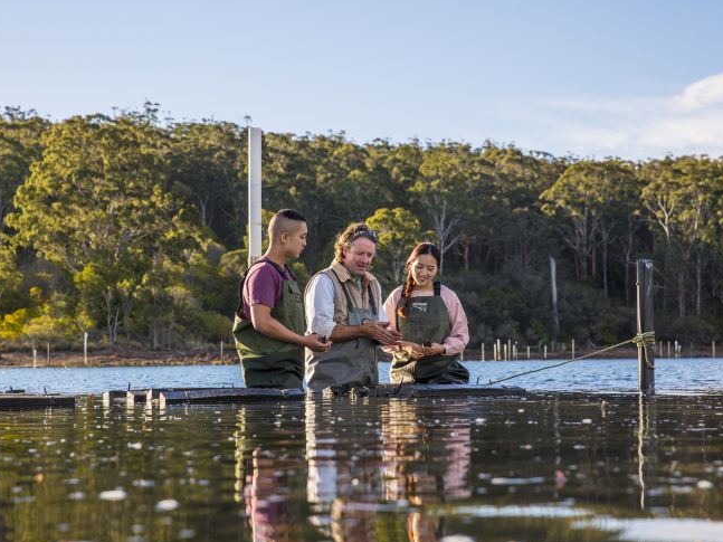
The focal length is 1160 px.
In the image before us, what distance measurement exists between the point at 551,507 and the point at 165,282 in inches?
2318

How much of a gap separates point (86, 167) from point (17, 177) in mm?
10320

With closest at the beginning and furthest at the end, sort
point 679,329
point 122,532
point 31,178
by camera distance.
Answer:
point 122,532, point 31,178, point 679,329

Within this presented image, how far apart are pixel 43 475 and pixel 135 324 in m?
58.2

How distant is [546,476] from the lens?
441 centimetres

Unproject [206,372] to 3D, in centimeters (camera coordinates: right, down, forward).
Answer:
(-601, 393, 4505)

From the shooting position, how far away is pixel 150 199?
210 feet

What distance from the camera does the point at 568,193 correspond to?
7845cm

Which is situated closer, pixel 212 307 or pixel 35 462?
pixel 35 462

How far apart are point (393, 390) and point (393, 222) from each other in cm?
5756

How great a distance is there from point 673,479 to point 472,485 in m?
0.75

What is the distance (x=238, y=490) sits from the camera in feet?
13.7

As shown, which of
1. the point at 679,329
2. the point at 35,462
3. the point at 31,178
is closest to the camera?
the point at 35,462

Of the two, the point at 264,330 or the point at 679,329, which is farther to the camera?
the point at 679,329

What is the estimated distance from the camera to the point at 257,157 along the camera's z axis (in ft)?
61.2

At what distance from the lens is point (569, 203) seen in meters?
78.9

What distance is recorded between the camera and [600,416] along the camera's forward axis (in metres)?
8.10

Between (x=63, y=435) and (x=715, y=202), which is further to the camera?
(x=715, y=202)

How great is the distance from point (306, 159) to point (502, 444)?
239ft

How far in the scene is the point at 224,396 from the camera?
1004 cm

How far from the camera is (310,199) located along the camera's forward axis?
3005 inches

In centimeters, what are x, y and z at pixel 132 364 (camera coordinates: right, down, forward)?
(-1189, 487, 6045)

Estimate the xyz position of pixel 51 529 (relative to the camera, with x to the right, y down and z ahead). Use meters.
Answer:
(-0.91, 0.76, 3.43)
